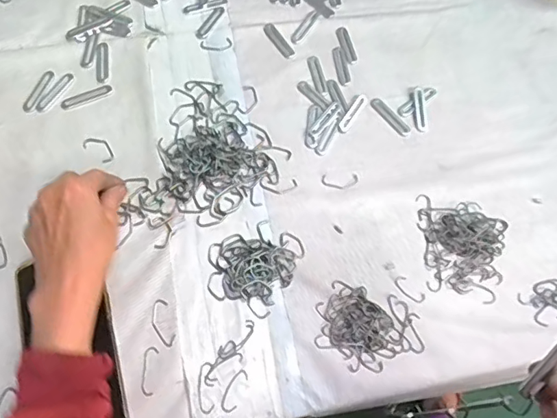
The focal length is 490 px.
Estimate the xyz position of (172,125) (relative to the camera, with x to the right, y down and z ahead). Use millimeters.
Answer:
(-119, -94, 549)

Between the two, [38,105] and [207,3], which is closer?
[38,105]

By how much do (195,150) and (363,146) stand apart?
0.186 metres

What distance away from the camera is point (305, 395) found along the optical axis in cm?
43.8

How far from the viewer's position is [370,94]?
1.918ft

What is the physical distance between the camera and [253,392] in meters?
0.434

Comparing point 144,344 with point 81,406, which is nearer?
point 81,406

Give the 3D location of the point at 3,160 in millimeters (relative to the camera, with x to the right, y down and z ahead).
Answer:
(-293, -51, 512)

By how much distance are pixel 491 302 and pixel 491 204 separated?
106mm

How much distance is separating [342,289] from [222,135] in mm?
213

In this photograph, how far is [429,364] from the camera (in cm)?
45.9

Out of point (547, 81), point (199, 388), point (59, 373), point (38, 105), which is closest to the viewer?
point (59, 373)

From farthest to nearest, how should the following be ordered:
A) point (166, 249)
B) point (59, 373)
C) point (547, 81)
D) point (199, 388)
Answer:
point (547, 81), point (166, 249), point (199, 388), point (59, 373)

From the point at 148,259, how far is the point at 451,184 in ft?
1.091

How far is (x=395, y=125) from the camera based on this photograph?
0.576 m

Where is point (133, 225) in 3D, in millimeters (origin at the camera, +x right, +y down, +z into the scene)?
(-147, 16, 491)

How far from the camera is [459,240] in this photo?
0.511 meters

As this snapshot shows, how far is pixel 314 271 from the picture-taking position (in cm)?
48.7

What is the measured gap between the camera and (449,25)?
2.133ft

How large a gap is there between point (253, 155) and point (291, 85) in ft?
0.362

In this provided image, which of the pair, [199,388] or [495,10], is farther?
[495,10]

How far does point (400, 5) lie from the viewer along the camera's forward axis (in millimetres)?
656

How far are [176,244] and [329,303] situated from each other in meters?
0.161
